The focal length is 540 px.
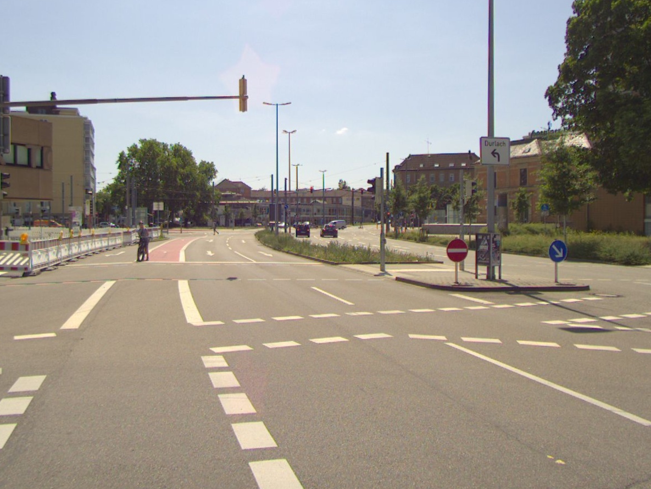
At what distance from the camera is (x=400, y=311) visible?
31.9ft

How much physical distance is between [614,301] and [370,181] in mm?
9121

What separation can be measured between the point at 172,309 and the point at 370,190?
11719 millimetres

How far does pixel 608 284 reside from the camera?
1516cm

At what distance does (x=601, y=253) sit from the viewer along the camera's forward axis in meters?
27.6

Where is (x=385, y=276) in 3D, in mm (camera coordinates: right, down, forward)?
(1701, 873, 15953)

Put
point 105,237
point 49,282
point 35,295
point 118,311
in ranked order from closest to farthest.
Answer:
point 118,311 → point 35,295 → point 49,282 → point 105,237

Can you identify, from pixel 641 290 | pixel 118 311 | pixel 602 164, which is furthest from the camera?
pixel 602 164

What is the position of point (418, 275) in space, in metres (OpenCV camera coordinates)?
(2.45, 0.80, 15.02)

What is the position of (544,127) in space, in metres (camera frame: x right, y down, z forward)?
(12.21, -6.36, 31.77)

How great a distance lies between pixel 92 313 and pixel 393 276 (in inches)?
372

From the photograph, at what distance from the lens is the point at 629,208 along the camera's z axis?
48.3 metres

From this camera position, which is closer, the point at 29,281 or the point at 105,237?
the point at 29,281

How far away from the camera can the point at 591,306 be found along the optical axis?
11104 mm

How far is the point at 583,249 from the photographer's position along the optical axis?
28.9 m

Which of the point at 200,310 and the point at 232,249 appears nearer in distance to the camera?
the point at 200,310

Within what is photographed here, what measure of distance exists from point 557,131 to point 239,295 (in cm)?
2607

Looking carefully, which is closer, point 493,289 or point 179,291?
point 179,291

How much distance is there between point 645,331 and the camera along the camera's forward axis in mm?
8696

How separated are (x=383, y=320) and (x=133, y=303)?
4393mm

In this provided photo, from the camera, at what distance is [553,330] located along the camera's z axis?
8.29m

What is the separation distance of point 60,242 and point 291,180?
51504 millimetres

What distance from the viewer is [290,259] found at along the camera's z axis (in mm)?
21588
